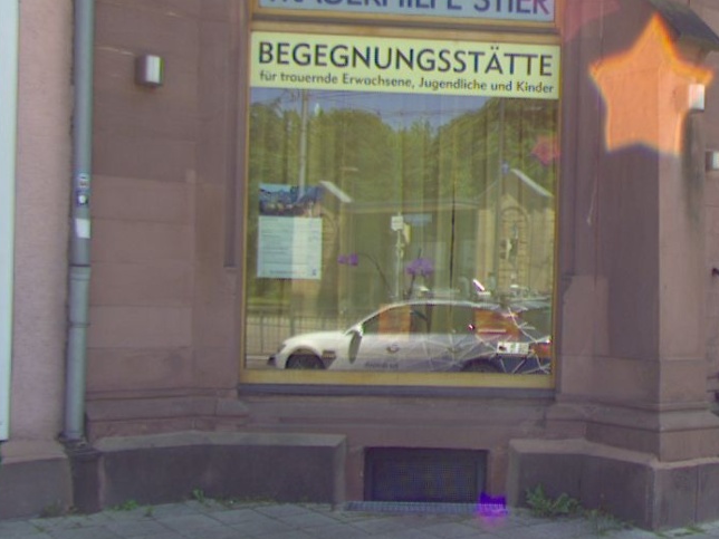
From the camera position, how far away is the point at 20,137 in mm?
6624

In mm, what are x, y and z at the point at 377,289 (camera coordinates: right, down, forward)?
(143, 136, 7937)

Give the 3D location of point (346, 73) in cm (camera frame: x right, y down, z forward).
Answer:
(-7, -125, 751)

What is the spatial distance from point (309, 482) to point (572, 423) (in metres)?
1.71

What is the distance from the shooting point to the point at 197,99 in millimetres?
7238

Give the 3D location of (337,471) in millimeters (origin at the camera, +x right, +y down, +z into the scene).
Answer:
(-126, 1216, 6960)

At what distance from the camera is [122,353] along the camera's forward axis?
6.96 m

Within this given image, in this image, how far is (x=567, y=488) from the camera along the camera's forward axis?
6895 millimetres

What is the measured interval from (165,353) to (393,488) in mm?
1659

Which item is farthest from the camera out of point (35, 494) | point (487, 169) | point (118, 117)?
point (487, 169)

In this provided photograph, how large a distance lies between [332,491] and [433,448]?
28.8 inches

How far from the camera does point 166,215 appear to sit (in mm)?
7125

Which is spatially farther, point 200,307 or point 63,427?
point 200,307

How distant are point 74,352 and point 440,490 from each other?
2402mm

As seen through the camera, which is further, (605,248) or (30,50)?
(605,248)

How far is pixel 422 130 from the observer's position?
782cm

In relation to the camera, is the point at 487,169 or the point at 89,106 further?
the point at 487,169

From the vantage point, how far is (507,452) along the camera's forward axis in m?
6.99

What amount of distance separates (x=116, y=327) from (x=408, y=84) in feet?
7.89

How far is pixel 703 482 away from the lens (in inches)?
261

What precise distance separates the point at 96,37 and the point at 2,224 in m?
1.22

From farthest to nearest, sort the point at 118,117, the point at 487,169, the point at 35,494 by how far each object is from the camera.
the point at 487,169 → the point at 118,117 → the point at 35,494

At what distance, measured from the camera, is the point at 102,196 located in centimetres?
691
